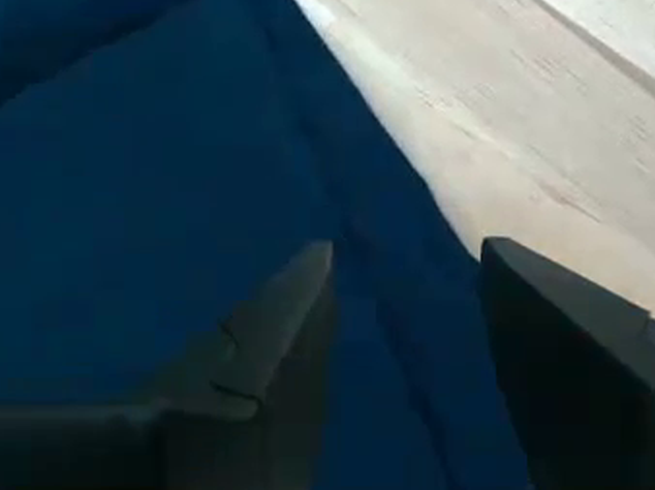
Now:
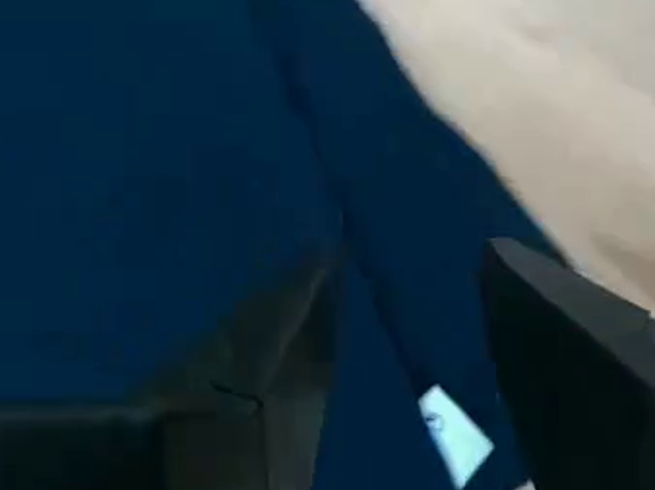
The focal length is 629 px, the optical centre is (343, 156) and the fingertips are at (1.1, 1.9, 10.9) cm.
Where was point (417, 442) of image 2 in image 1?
out of view
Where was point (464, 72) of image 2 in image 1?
[496, 220]
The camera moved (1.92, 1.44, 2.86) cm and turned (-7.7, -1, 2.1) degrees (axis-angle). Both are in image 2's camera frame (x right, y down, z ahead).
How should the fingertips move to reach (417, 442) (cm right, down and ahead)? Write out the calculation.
In image 1: out of view, so can't triangulate
Depth by eye ≈ 16.1 cm
Right of the camera = (x - centre x) · depth / focal length = (417 - 343) · 16.1 / 629 = 1.9 cm
Down from the camera = (y - centre y) · depth / focal length = (442 - 156) · 16.1 / 629 = 7.3 cm
From the fingertips = (right, down, depth) - fingertips = (1.9, 7.3, 16.1) - (1.1, 1.9, 10.9) = (0.8, 5.4, 5.2) cm
Between the fingers? no
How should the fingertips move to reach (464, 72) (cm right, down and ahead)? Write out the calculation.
In image 1: (496, 220)
Lens distortion: small
Corrected for the turn = (496, 220) rotated by (7.7, 1, -2.1) degrees = (508, 130)
Shift in y = 130 - 72 = 58 px
Pixels from centre = 130 - 156 = -26 px
Depth = (focal length · move down - pixels from centre · move ahead) / shift = (629 · 1.44 - (-26) · 2.86) / 58 = (905.76 - (-74.36)) / 58 = 980.12 / 58 = 16.9 cm
Right of the camera = (x - centre x) · depth / focal length = (464 - 343) · 16.9 / 629 = 3.3 cm
Down from the camera = (y - centre y) · depth / focal length = (72 - 156) · 16.9 / 629 = -2.3 cm
From the fingertips = (right, down, depth) - fingertips = (3.3, -2.3, 16.9) - (1.1, 1.9, 10.9) = (2.2, -4.2, 6.0) cm
Between the fingers? no
